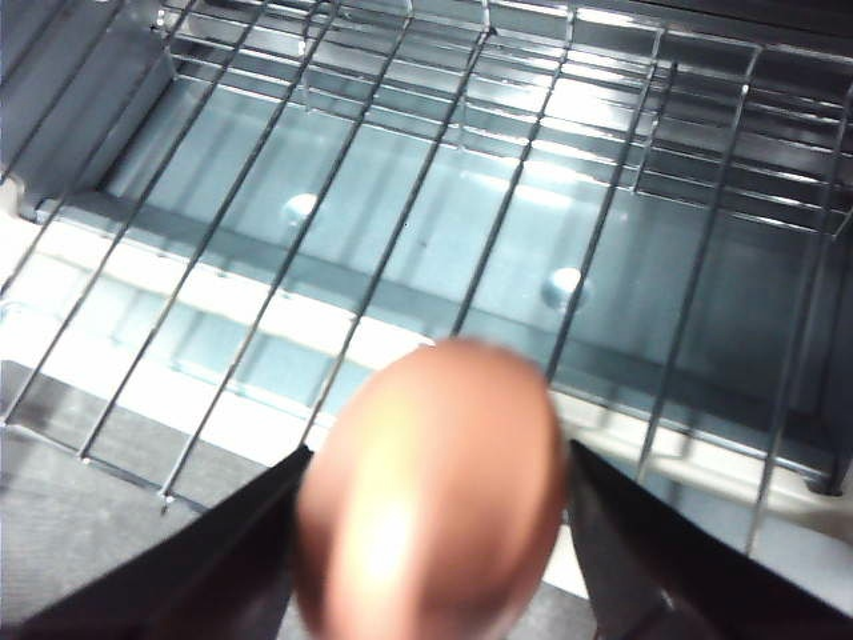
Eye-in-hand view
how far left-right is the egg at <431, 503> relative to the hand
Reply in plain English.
Centering the tool tip on the egg at <431, 503> calls for a sideways translation of 2 mm left.
